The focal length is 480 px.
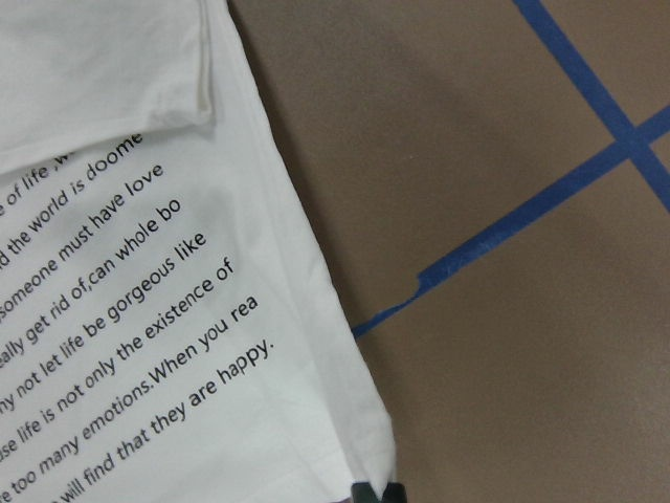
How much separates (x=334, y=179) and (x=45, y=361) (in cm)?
19.2

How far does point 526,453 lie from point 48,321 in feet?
0.862

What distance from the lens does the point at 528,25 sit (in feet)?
0.764

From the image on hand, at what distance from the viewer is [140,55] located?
0.862 feet

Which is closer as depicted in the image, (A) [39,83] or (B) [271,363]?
(B) [271,363]

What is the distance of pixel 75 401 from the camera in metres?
0.269

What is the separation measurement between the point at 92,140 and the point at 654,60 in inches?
11.24

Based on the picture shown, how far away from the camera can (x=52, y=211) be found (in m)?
0.270

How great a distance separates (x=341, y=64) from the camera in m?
0.249

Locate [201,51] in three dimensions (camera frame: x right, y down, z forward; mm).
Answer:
(-71, -105, 256)

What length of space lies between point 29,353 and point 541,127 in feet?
0.984

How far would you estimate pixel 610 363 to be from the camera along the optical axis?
0.738 feet

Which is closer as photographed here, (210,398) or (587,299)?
(587,299)

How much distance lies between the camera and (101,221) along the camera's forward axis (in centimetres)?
26.5

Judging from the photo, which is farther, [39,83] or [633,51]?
[39,83]

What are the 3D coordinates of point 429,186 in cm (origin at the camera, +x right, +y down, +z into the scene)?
(4.7, -3.2, 24.1)

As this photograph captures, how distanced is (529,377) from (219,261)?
6.48 inches

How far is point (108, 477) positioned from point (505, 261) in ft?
0.793

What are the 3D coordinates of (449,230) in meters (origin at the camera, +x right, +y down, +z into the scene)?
(0.056, -0.010, 0.240)

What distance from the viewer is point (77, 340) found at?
0.268 metres

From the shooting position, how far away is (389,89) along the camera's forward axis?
245mm
